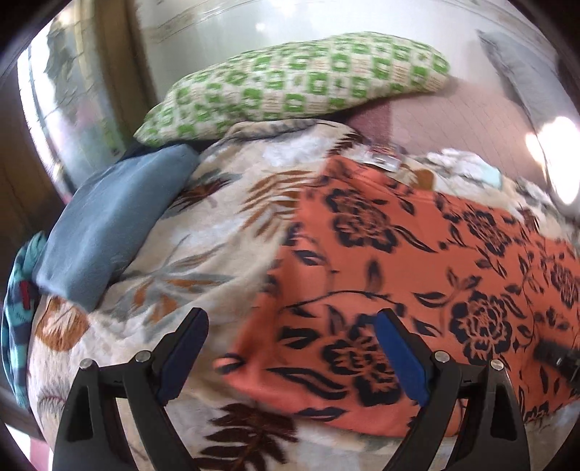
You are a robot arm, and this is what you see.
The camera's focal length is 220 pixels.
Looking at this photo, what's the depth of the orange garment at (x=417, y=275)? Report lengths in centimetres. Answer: About 16 cm
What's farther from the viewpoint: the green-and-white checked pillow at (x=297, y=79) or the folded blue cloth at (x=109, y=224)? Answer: The green-and-white checked pillow
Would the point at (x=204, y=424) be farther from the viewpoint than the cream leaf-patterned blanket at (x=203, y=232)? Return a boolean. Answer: False
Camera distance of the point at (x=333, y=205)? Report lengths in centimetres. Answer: About 20 cm
